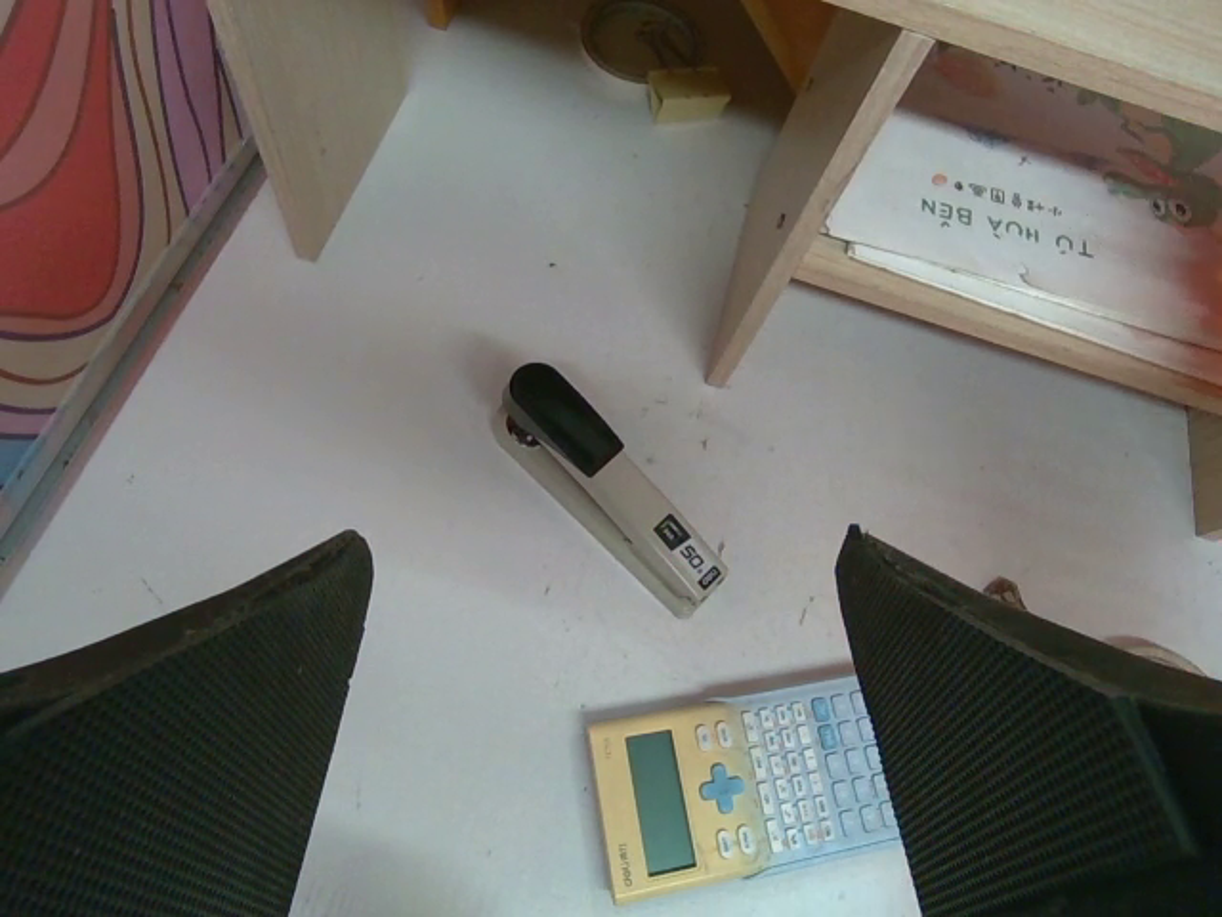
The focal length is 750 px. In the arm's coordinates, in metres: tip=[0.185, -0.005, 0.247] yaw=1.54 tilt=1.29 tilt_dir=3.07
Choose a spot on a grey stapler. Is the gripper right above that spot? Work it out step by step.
Grey stapler: at (548, 428)
Where the gripper would land: (528, 686)
Error right in the image ≈ 0.001 m
Error up in the image ≈ 0.115 m
Image right, in the arm's axes = (cos(yaw), sin(yaw)) = (cos(1.54), sin(1.54)) = (0.031, 1.000)
Image up, in the arm's axes = (-sin(yaw), cos(yaw)) = (-1.000, 0.031)
Move = error right · image right + error up · image up = 0.001 · (0.031, 1.000) + 0.115 · (-1.000, 0.031) = (-0.115, 0.005) m
Goal = tip + move = (0.185, -0.005) + (-0.115, 0.005) = (0.070, 0.000) m
Distance to move = √((-0.115)² + 0.005²) = 0.115 m
Lined up (within 0.02 m)? 0.115 ≥ 0.02, so no
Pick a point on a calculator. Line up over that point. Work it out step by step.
Calculator: at (753, 784)
Where the gripper would land: (528, 686)
Error right in the image ≈ 0.106 m
Error up in the image ≈ -0.044 m
Image right, in the arm's axes = (cos(yaw), sin(yaw)) = (cos(1.54), sin(1.54)) = (0.031, 1.000)
Image up, in the arm's axes = (-sin(yaw), cos(yaw)) = (-1.000, 0.031)
Move = error right · image right + error up · image up = 0.106 · (0.031, 1.000) + (-0.044) · (-1.000, 0.031) = (0.047, 0.105) m
Goal = tip + move = (0.185, -0.005) + (0.047, 0.105) = (0.232, 0.100) m
Distance to move = √(0.047² + 0.105²) = 0.115 m
Lined up to begin with (within 0.02 m)? 0.115 ≥ 0.02, so no
